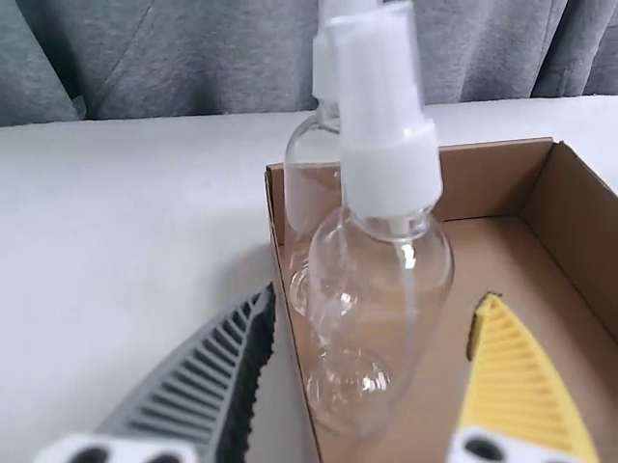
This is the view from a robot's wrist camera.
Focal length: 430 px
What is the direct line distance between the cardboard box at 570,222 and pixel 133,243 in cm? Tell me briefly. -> Close to 28.4 cm.
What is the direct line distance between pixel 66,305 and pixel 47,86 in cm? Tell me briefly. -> Close to 23.2 cm.
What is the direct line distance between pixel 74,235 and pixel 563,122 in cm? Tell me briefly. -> Close to 43.3 cm.
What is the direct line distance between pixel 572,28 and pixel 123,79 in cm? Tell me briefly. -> Close to 41.1 cm.
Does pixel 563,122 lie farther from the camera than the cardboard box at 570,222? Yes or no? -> Yes
